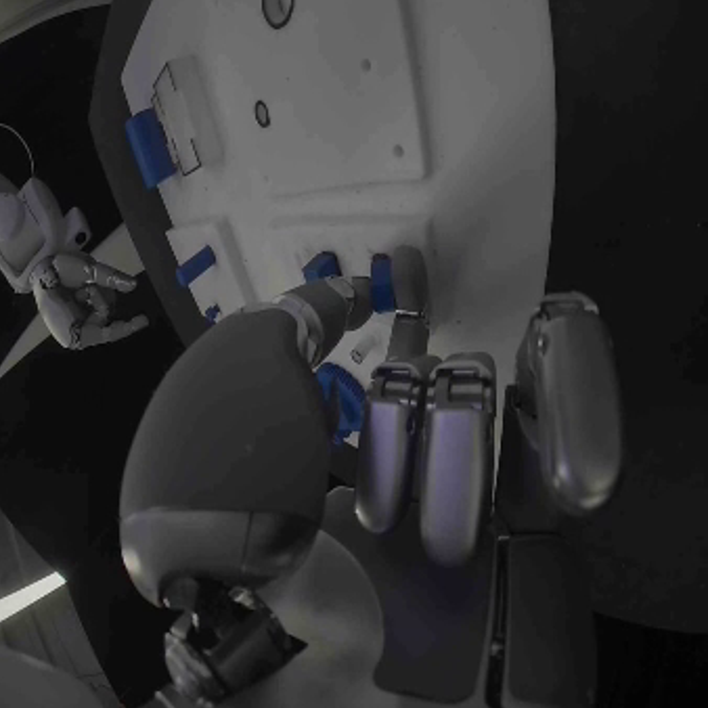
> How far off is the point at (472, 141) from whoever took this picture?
around 9.4cm
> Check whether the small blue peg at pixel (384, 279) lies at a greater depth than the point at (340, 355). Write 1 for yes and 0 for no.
0
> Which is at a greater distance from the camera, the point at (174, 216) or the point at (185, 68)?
the point at (174, 216)
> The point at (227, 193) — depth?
around 20.6cm
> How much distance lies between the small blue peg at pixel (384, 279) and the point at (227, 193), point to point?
around 15.6cm
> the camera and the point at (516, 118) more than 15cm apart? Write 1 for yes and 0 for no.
0
